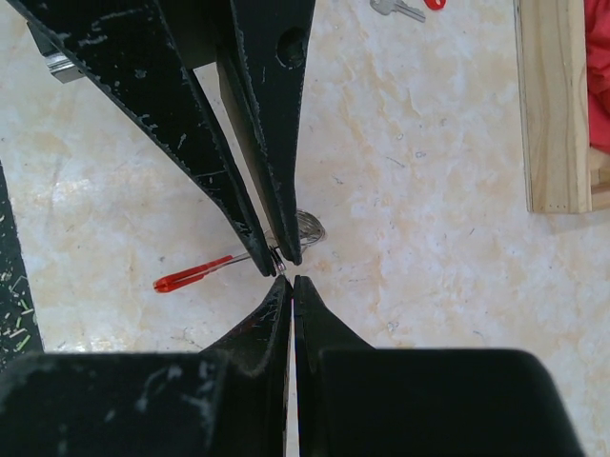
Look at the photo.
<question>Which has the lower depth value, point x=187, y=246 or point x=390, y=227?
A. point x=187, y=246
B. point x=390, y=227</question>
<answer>A</answer>
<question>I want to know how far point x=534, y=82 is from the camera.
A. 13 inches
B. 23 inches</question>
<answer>A</answer>
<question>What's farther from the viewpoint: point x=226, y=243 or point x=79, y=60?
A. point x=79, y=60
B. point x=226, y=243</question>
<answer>B</answer>
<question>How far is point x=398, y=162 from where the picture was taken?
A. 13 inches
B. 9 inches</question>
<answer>A</answer>
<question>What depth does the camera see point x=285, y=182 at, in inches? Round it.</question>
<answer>4 inches</answer>
